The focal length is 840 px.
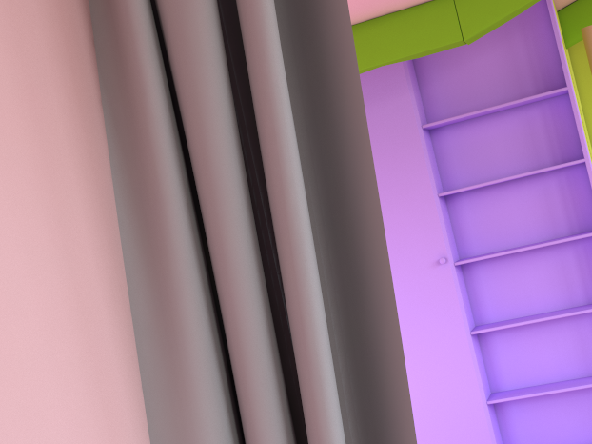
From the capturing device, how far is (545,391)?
5408 mm

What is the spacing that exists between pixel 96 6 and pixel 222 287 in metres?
0.44

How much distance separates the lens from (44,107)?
1043 mm

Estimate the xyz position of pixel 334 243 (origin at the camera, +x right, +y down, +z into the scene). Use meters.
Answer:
(0.05, 0.03, 1.15)

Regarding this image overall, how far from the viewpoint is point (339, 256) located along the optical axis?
1.14 metres

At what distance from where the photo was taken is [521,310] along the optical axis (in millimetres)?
5637

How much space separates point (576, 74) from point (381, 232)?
268 inches

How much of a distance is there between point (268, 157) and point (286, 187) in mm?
46

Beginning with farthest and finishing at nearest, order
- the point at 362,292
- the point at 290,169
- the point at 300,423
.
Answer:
the point at 300,423 > the point at 362,292 > the point at 290,169

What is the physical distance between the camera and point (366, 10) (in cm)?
463

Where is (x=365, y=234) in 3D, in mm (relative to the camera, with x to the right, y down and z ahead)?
(89, 16, 1070)

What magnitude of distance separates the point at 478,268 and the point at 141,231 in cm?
484

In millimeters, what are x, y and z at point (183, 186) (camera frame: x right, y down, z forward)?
(-143, -46, 1095)

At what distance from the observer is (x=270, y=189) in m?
1.04

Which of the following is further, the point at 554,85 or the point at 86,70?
the point at 554,85

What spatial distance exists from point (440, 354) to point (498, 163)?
1.35 meters

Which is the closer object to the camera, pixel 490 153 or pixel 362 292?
pixel 362 292

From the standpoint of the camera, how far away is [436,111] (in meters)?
5.77

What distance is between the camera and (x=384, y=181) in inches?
223

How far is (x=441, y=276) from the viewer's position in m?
5.57

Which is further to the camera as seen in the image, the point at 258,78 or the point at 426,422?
the point at 426,422

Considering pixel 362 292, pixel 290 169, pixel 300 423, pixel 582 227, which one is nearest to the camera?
pixel 290 169

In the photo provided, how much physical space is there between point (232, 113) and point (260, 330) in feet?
0.89
